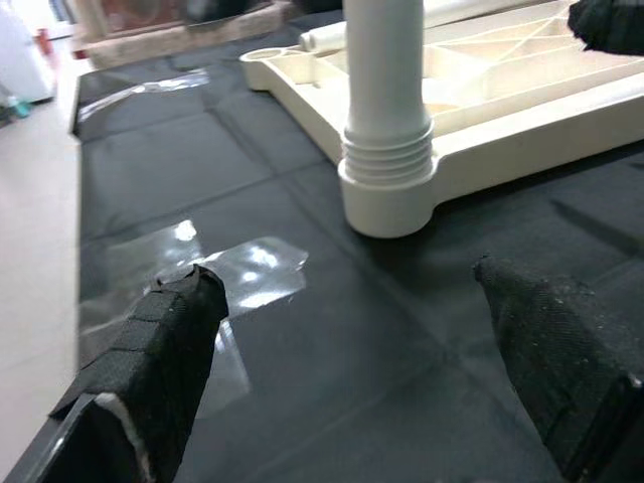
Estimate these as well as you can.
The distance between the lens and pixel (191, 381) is eighty-one millimetres.
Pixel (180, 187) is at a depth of three hundred thirty millimetres.
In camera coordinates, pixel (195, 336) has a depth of eighty-three millimetres.
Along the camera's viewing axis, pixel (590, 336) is sixty-five millimetres out.
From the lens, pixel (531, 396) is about eighty millimetres away.
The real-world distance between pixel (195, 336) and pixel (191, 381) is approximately nine millimetres.
